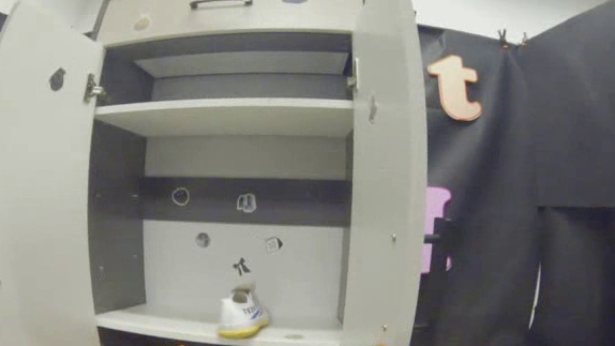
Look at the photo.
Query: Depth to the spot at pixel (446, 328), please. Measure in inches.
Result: around 40 inches
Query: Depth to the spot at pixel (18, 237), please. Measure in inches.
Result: around 14 inches
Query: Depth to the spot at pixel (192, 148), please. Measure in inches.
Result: around 32 inches
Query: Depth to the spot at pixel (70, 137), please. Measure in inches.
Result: around 19 inches
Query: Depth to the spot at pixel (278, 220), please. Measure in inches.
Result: around 32 inches
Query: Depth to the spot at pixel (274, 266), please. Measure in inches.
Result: around 31 inches
